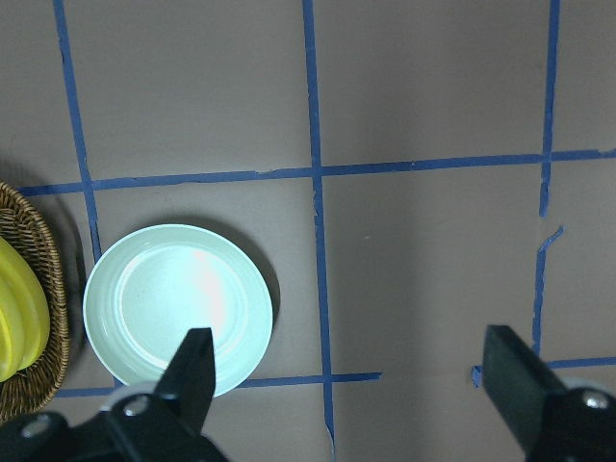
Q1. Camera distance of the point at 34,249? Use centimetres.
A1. 46.0 centimeters

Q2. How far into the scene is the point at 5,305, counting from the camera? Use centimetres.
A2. 41.0 centimeters

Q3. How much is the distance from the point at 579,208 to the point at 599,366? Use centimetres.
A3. 18.9 centimeters

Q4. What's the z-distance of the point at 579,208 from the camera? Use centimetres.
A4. 47.5 centimeters

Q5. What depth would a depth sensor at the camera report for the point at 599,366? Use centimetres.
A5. 51.4 centimeters

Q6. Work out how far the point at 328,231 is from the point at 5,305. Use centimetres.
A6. 31.3 centimeters

